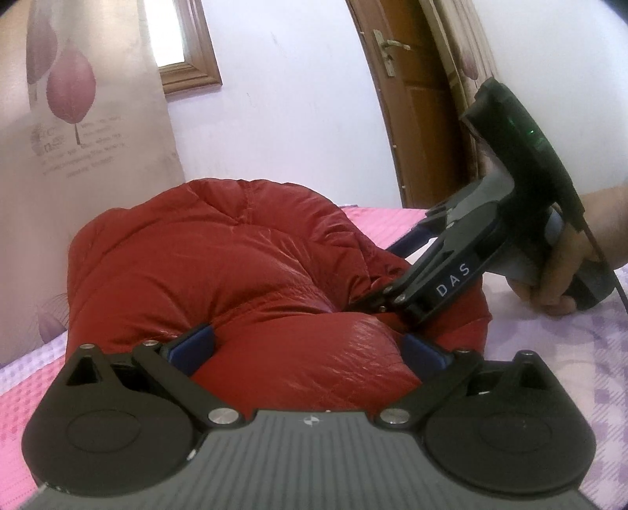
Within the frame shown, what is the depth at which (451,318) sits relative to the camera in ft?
0.509

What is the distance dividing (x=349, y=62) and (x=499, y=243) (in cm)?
82.2

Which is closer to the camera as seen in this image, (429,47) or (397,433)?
(397,433)

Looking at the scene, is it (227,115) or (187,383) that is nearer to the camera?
(187,383)

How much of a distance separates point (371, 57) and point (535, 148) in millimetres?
886

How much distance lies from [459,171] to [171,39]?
1.199 meters

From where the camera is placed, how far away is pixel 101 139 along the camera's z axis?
35.0 cm

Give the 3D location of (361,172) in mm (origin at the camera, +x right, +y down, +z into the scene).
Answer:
(136, -263, 788)

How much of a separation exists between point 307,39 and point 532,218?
75.7cm

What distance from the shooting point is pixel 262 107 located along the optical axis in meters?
0.571

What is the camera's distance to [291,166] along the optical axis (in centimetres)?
64.0

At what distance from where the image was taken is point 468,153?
3.657 feet

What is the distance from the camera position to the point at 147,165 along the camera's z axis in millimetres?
423

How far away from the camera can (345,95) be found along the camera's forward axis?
2.362 ft

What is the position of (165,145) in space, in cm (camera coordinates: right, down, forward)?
(-25.5, -21.2, 44.1)

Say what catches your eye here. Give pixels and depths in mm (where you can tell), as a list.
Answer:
- brown wooden door (408, 98): 893 mm
- wood-framed window (188, 47)
- leaf-print curtain (79, 165): 336 mm
- bed (574, 354)

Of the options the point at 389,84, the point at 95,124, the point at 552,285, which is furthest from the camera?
the point at 389,84

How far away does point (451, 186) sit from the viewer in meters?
1.124
